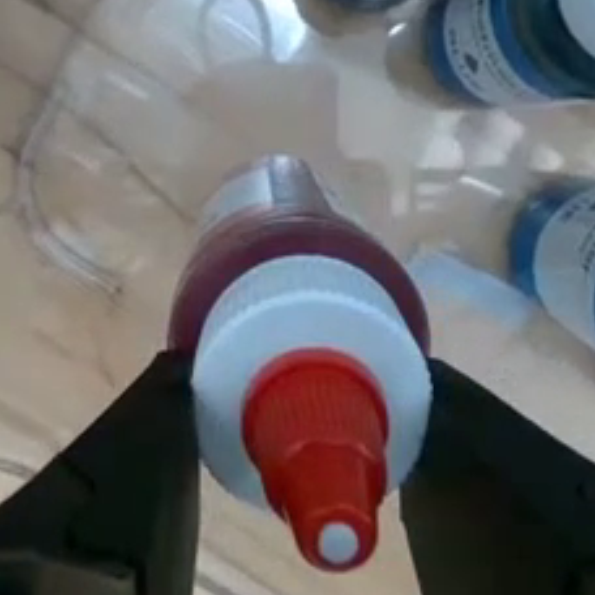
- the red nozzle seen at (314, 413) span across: 0.5 in
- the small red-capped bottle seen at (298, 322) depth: 3.6 in
